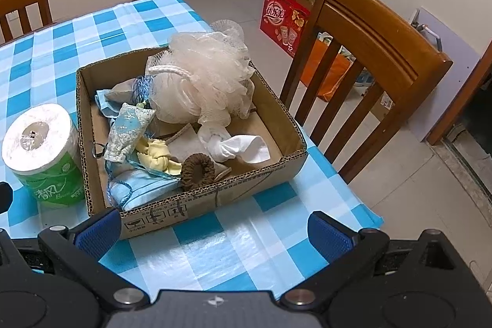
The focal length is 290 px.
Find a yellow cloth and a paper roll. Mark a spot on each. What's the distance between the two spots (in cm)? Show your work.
Yellow cloth: at (152, 152), depth: about 33.1 cm
Paper roll: at (40, 143), depth: about 28.8 cm
Gap in the image plane: about 12.7 cm
Depth gap = 33.1 - 28.8 = 4.3 cm
Distance = sqrt(gap in the image plane^2 + depth gap^2) = sqrt(12.7^2 + 4.3^2) = 13.4 cm
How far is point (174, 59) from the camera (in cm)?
35.7
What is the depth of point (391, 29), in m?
0.509
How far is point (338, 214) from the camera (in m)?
0.359
